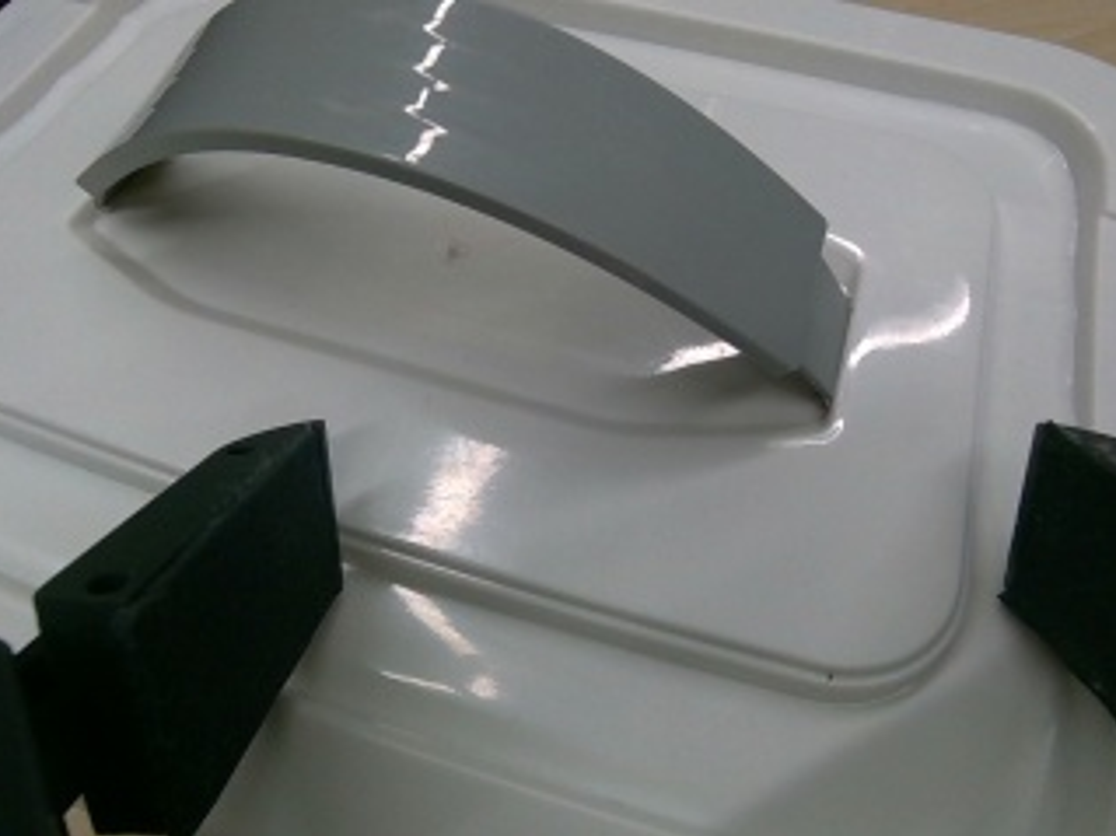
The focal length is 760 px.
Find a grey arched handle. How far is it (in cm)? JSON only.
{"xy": [442, 96], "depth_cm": 9.3}
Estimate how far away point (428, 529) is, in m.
0.112
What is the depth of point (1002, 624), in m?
0.102
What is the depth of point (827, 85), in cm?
20.1
